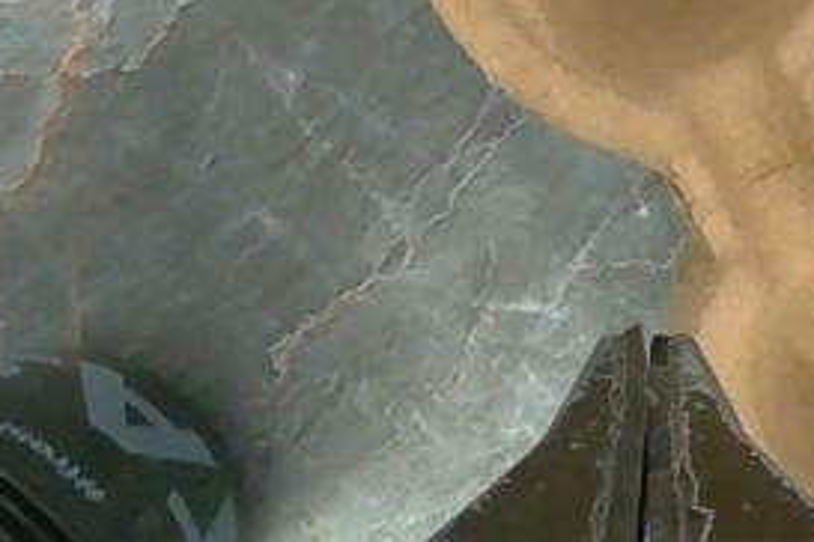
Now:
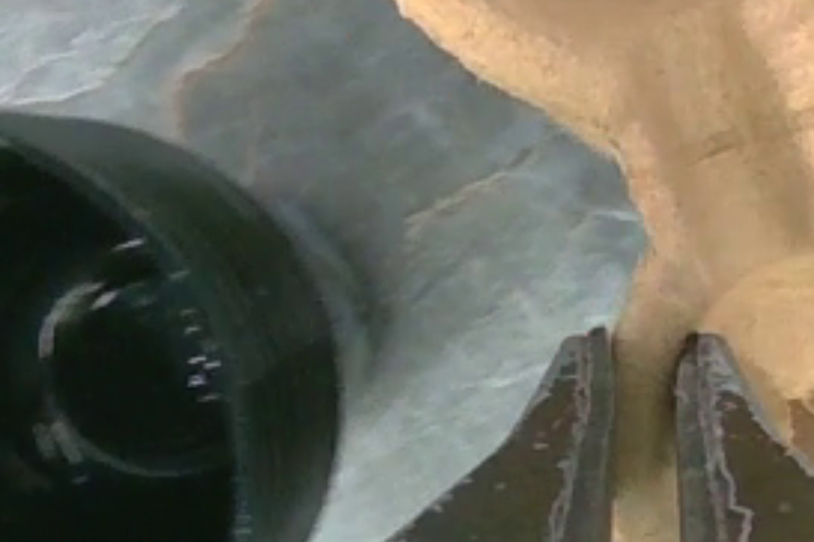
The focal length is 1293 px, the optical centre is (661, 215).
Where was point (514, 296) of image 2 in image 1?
[410, 417]
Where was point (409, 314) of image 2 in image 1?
[289, 457]
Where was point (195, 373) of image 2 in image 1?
out of view
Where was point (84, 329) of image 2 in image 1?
out of view
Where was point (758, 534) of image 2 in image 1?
on the gripper
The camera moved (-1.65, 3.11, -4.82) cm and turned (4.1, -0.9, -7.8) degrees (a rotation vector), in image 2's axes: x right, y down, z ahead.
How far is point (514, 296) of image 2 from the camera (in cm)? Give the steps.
In image 1: (410, 417)
Lens distortion: small
With the camera's turn undone = (410, 417) rotated by (-4.1, 0.9, 7.8) degrees = (396, 477)
Shift in y = 477 - 296 = 181 px
Pixels from centre = 477 - 215 = 262 px
Depth = (focal length · move down - pixels from centre · move ahead) / shift = (1293 · 3.11 - 262 · (-4.82)) / 181 = (4021.23 - (-1262.84)) / 181 = 5284.07 / 181 = 29.2 cm
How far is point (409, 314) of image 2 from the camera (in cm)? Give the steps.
In image 1: (289, 457)
Lens distortion: small
With the camera's turn undone = (289, 457) rotated by (-4.1, 0.9, 7.8) degrees = (270, 500)
Shift in y = 500 - 314 = 186 px
Pixels from centre = 500 - 215 = 285 px
Depth = (focal length · move down - pixels from centre · move ahead) / shift = (1293 · 3.11 - 285 · (-4.82)) / 186 = (4021.23 - (-1373.7)) / 186 = 5394.93 / 186 = 29.0 cm
